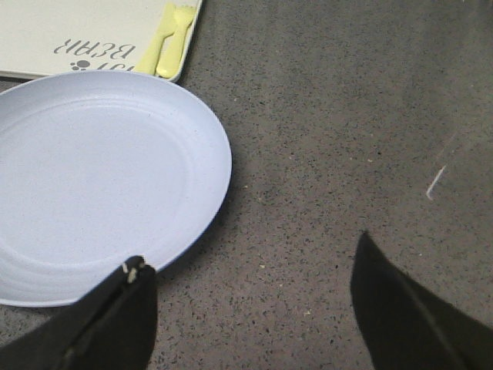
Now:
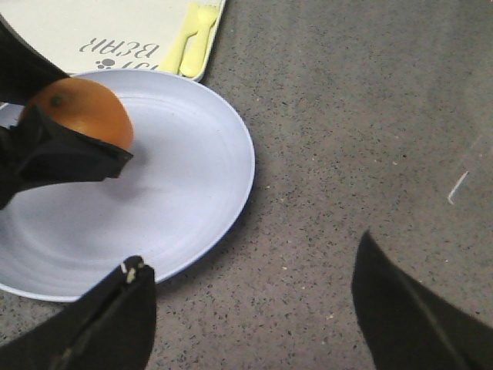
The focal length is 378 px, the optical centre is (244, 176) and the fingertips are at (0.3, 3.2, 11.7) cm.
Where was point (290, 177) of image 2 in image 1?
[268, 176]
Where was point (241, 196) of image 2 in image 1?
[218, 196]
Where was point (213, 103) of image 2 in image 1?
[190, 104]
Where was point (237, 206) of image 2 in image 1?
[214, 206]
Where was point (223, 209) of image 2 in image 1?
[200, 209]
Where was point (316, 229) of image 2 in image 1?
[294, 227]
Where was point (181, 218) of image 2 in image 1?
[158, 219]
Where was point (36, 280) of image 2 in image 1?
[9, 286]
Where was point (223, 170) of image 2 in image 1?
[201, 171]
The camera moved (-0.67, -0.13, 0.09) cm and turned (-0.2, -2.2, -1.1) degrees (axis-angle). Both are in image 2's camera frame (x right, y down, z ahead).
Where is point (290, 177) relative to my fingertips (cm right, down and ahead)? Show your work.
In image 1: (268, 176)
Lens distortion: small
Corrected for the turn = (268, 176) rotated by (0.2, 2.2, 1.1) degrees = (283, 175)
Parallax in x = 283 − 290 = -7 px, too small to triangulate
Depth ≈ 32.8 cm
Right of the camera = (x − centre x) × depth / focal length = (290 − 244) × 32.8 / 378 = 4.0 cm
Down from the camera = (y − centre y) × depth / focal length = (177 − 176) × 32.8 / 378 = 0.1 cm
From the fingertips = (right, down, depth) − fingertips = (4.0, 0.1, 32.8) − (0.3, 3.2, 11.7) = (3.7, -3.1, 21.1) cm
Between the fingers? no
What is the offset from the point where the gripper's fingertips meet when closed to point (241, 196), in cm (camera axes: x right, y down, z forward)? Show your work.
In image 1: (218, 196)
Lens distortion: small
Corrected for the turn = (218, 196) rotated by (0.2, 2.2, 1.1) degrees = (232, 194)
Parallax in x = 232 − 241 = -9 px, too small to triangulate
Depth ≈ 28.0 cm
Right of the camera = (x − centre x) × depth / focal length = (241 − 244) × 28.0 / 378 = -0.2 cm
Down from the camera = (y − centre y) × depth / focal length = (196 − 176) × 28.0 / 378 = 1.5 cm
From the fingertips = (right, down, depth) − fingertips = (-0.2, 1.5, 28.0) − (0.3, 3.2, 11.7) = (-0.5, -1.7, 16.3) cm
Between the fingers? no
